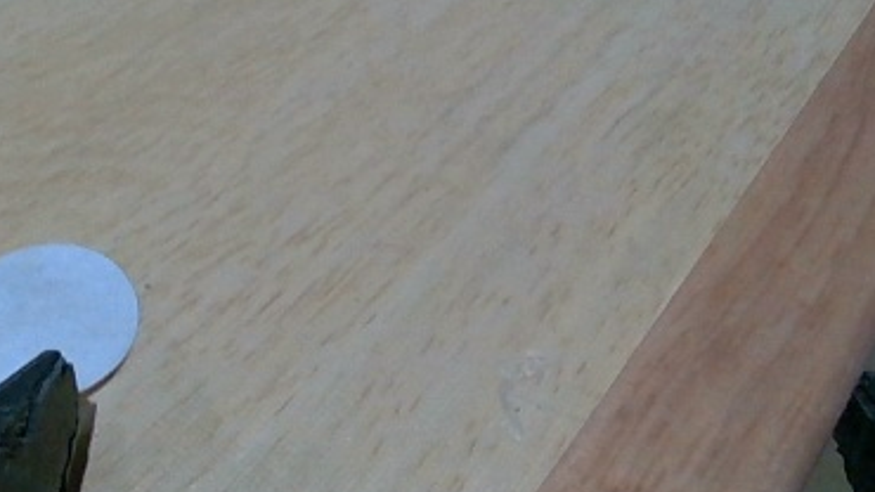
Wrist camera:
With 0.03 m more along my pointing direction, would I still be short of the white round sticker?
Nope.
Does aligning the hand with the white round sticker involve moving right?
Nope.
